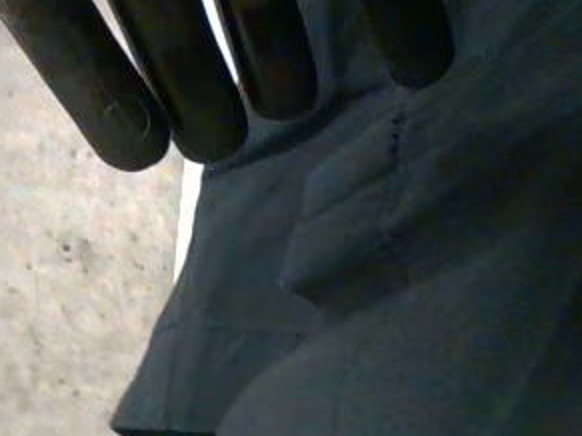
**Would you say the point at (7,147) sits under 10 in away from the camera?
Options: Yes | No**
No

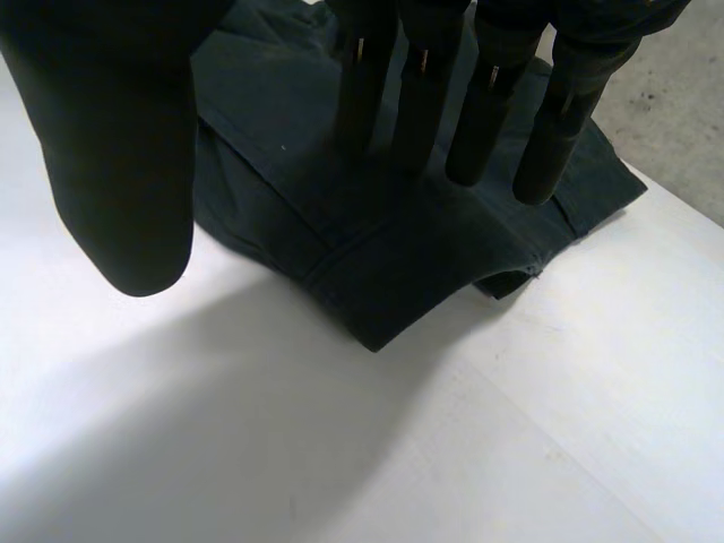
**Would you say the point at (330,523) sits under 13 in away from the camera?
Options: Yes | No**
Yes

